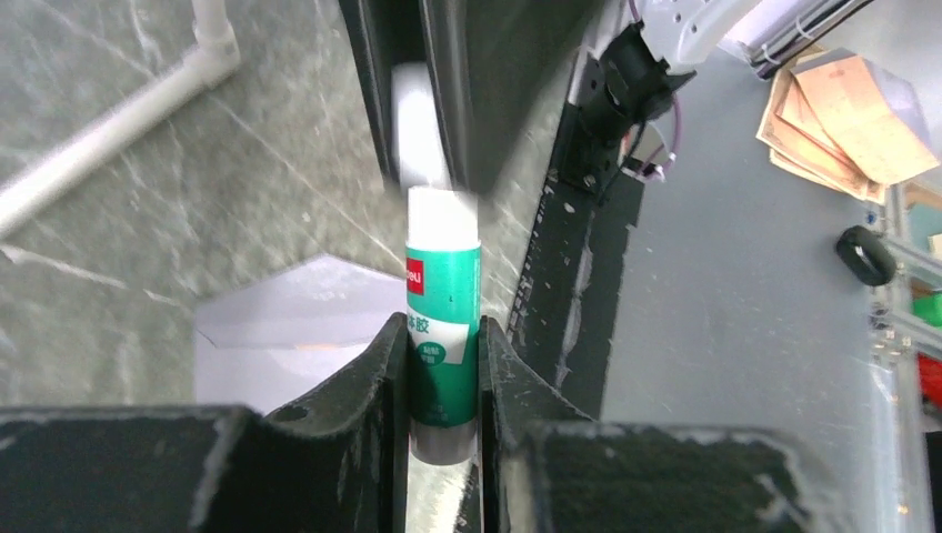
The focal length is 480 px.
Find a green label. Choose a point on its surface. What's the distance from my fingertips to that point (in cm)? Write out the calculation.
Where the fingertips would meet: at (450, 326), depth: about 14.9 cm
Green label: at (442, 282), depth: about 11.6 cm
Ahead = object depth - fingertip depth = 11.6 - 14.9 = -3.3 cm
Right of the fingertips: about 0.0 cm
Down from the fingertips: about -1.4 cm
Straight-line distance = sqrt(ahead^2 + right^2 + down^2) = sqrt((-3.3)^2 + 0.0^2 + (-1.4)^2) = 3.6 cm
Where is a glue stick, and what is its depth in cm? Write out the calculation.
Position in the image: (442, 244)
Opposite edges: (408, 325), (478, 325)
Size in pixels = 478 - 408 = 70 px
True size: about 1.8 cm
Depth = focal length * true size / size in pixels = 480 * 1.8 / 70 = 12.3 cm
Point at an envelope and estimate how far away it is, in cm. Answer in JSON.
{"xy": [286, 330], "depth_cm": 42.6}
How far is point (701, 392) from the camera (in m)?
0.538
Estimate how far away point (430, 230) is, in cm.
11.4
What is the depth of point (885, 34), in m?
0.835
